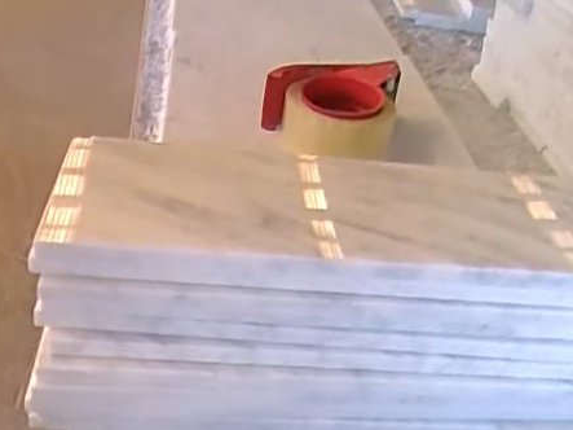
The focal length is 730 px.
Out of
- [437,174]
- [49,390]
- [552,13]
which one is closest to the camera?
[49,390]

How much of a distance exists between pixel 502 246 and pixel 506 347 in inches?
2.01

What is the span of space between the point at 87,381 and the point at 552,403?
23.7 cm

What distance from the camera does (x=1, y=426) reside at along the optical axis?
134.5cm

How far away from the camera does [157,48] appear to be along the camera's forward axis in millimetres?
855

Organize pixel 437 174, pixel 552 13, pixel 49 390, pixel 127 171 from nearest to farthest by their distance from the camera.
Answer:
1. pixel 49 390
2. pixel 127 171
3. pixel 437 174
4. pixel 552 13

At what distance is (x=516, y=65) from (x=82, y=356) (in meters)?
0.64

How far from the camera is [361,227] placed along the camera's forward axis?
1.198 feet

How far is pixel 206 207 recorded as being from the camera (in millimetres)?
363

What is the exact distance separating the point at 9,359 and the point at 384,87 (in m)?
1.04

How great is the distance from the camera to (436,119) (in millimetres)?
781

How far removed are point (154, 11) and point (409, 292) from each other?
0.76 metres

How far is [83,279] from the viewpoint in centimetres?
33.3

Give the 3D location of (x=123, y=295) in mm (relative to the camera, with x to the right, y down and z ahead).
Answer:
(-75, 37, 337)

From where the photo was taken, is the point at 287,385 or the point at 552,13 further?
the point at 552,13

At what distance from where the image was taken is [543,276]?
0.35m

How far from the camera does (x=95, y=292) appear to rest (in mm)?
333

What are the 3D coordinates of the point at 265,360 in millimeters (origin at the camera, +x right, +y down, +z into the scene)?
(-10, 71, 355)

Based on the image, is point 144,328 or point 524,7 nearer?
point 144,328

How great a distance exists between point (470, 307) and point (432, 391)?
0.157ft

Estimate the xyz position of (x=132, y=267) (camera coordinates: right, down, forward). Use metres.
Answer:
(-0.070, 0.024, 0.333)

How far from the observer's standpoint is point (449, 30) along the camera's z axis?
1.06 meters
